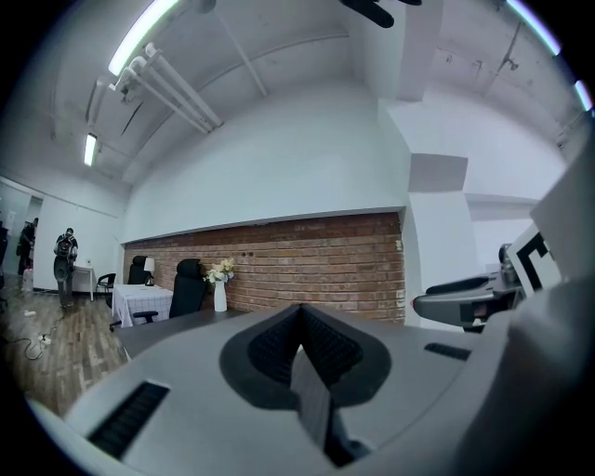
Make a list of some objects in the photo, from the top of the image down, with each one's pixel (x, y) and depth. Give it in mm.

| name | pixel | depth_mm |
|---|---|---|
| white flower bouquet | [223, 271] | 940 |
| black office chair | [189, 294] | 993 |
| white vase | [219, 297] | 929 |

